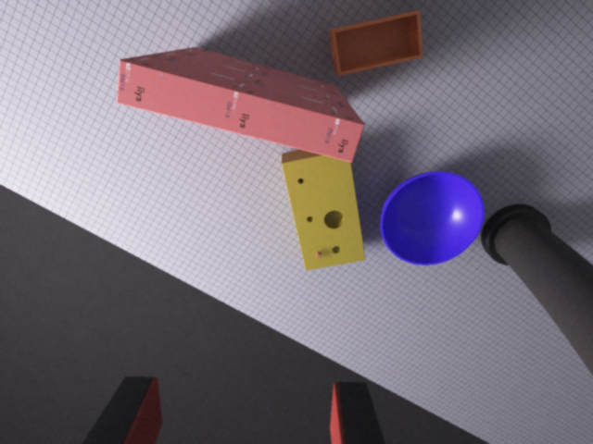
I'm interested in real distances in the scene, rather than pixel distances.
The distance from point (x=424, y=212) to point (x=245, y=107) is 363mm.
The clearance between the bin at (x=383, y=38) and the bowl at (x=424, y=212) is 132mm.
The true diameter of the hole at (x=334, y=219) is 26mm.
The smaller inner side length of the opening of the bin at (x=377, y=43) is 41mm.
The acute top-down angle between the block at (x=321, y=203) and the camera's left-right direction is 79°.
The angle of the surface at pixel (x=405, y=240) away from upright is 39°.
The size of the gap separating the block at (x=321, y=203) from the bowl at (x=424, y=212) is 25mm.
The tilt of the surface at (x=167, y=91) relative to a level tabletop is 0°.
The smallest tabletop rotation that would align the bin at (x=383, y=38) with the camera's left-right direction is 12°.
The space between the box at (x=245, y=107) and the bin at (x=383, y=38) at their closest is 14mm.
